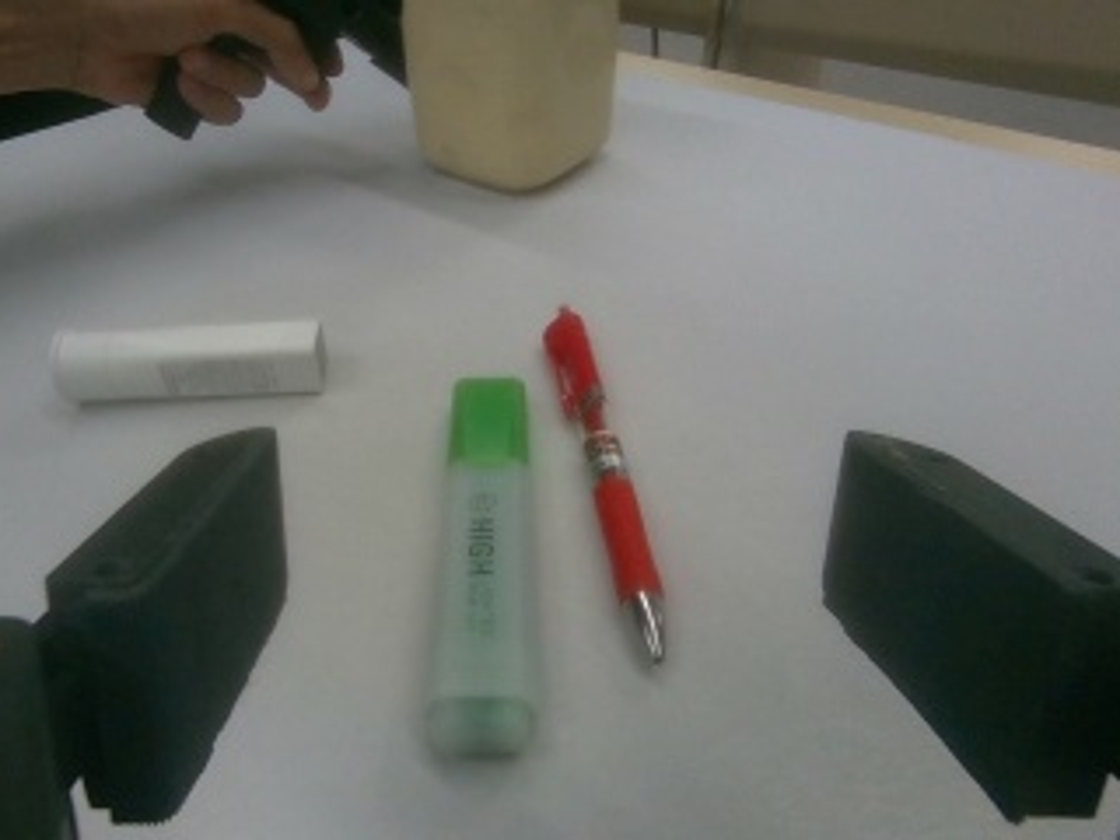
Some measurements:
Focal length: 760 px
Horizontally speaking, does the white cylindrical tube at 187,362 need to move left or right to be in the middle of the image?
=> right
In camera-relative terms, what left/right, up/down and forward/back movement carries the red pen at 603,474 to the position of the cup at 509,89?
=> 2.3 cm to the left, 16.4 cm up, 12.5 cm forward
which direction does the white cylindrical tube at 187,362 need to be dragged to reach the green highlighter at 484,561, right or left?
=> right
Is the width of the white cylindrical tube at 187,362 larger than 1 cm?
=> yes
